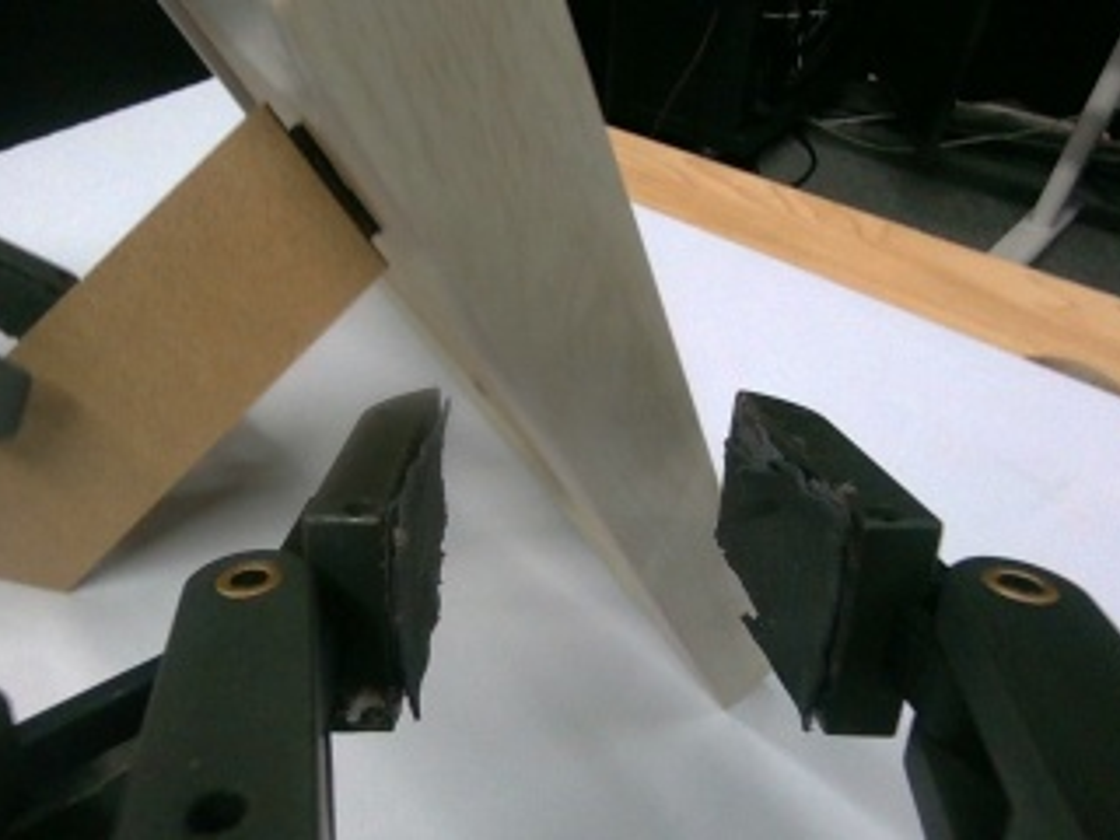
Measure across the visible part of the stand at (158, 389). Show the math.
True size ≈ 4.9 cm
Edges: (64, 295), (213, 444)
Size in pixels = √((213 - 64)² + (444 - 295)²) = 211 px
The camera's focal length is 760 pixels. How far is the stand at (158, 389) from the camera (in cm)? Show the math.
Distance from the camera = focal length · true size / size in pixels = 760 · 4.9 / 211 = 17.6 cm
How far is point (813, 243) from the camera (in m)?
0.39
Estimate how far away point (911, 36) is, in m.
1.49
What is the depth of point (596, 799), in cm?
18.6
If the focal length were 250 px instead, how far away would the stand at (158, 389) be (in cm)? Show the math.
Distance from the camera = focal length · true size / size in pixels = 250 · 4.9 / 211 = 5.8 cm
